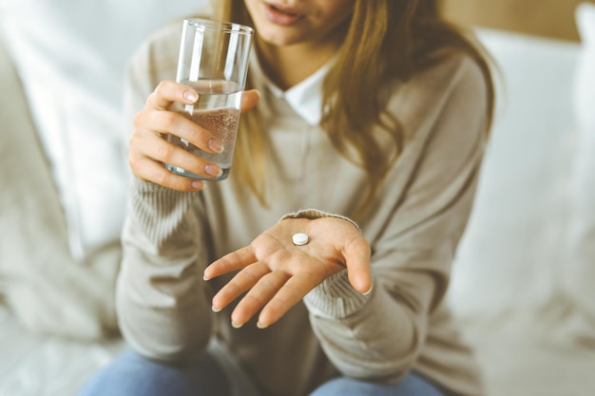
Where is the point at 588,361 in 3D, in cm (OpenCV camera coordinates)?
(58, 32, 133)

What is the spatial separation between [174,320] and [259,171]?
0.84 ft

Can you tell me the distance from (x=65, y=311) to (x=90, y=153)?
0.94 feet

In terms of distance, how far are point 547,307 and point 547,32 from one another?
27.2 inches

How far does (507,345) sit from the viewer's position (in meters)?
1.38

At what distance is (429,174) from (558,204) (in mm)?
563

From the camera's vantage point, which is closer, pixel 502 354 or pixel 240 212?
pixel 240 212

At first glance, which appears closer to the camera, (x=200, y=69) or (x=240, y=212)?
(x=200, y=69)

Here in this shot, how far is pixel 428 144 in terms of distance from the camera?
1040 mm

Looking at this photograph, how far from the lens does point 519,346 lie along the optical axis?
1.38 meters

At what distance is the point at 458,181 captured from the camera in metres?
1.02

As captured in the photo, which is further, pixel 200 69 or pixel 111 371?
pixel 111 371

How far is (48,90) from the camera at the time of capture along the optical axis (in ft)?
3.99

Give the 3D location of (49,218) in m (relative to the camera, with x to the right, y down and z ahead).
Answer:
(-0.44, 0.04, 1.21)

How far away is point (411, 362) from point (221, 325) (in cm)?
35

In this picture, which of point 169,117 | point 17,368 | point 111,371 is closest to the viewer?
point 169,117

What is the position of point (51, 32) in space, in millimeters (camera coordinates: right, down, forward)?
(-437, -294, 1197)

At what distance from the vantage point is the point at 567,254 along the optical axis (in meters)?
1.41

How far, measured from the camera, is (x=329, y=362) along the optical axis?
1073mm

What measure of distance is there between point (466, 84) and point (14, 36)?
79 cm

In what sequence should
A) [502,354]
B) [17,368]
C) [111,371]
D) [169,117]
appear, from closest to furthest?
[169,117], [111,371], [17,368], [502,354]

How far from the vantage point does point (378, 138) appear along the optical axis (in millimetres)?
1032

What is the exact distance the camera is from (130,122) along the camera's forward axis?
1.02 metres
